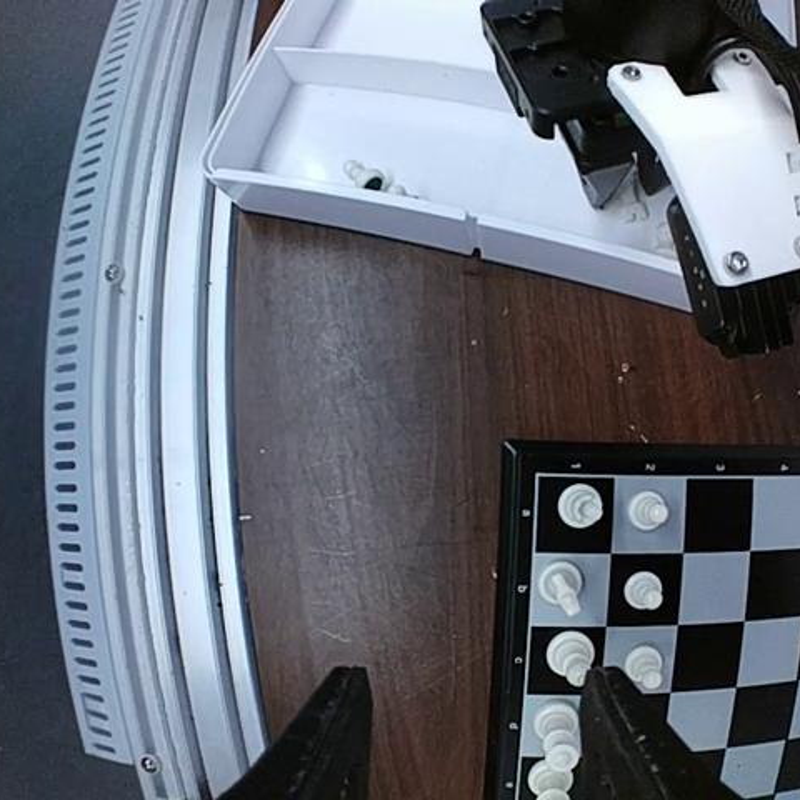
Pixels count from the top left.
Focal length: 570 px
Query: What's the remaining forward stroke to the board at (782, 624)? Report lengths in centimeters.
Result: About 9.1 cm along the axis.
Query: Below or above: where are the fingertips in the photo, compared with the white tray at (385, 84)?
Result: The fingertips appear below the white tray at (385, 84) in the photo.
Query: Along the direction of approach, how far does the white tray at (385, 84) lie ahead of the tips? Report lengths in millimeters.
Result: Still 246 mm.
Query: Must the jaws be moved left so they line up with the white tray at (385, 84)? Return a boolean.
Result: true
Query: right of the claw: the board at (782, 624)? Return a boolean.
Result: true
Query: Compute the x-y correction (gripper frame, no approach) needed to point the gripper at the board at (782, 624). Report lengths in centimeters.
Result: Shift 13.9 cm to the right and 9.1 cm down.
